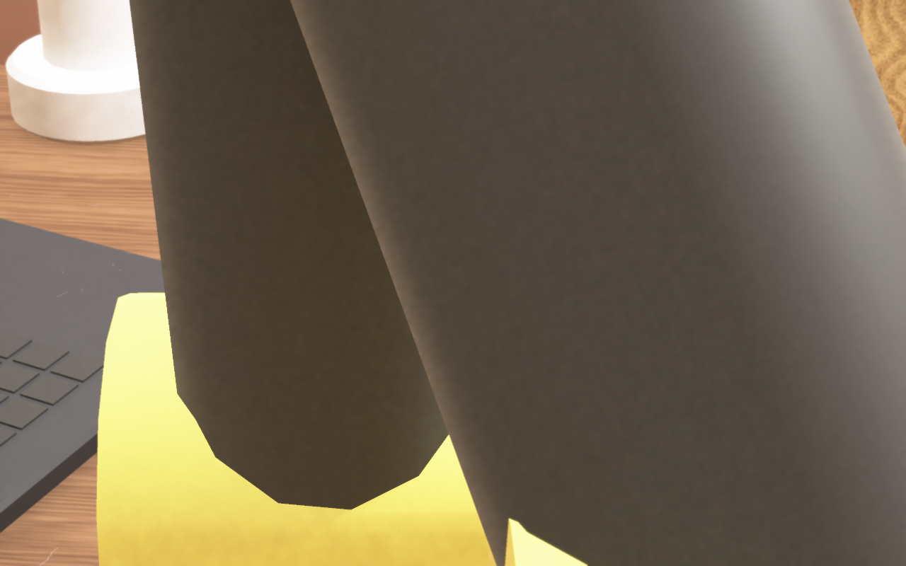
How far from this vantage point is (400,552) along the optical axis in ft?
1.323

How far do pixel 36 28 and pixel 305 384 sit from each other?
0.910 meters

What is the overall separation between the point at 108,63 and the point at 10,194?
0.319 ft

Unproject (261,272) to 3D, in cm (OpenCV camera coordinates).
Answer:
(-4.0, -0.2, 35.0)

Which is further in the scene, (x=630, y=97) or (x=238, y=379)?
(x=238, y=379)

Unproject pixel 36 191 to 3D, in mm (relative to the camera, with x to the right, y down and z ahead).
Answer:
(-209, -46, 849)

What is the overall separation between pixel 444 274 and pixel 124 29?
699mm

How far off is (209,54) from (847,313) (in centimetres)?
14.8

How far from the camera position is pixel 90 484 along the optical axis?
0.631 meters

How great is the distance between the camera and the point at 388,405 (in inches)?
15.01

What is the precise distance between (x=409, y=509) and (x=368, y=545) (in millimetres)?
13

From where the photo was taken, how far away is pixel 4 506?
23.64 inches

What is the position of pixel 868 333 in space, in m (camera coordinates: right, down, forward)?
(0.054, 0.007, 0.218)

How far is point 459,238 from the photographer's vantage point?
8.93 inches

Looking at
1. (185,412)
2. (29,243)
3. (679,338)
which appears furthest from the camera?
(29,243)

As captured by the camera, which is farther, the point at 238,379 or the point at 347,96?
the point at 238,379

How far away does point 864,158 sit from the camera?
225mm

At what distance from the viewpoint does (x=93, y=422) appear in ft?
2.118

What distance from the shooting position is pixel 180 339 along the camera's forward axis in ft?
1.271

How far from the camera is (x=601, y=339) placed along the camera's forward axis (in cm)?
21.7

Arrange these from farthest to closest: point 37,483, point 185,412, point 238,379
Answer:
point 37,483 > point 185,412 > point 238,379

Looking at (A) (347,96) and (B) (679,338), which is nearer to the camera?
(B) (679,338)

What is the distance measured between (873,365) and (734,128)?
0.035 meters
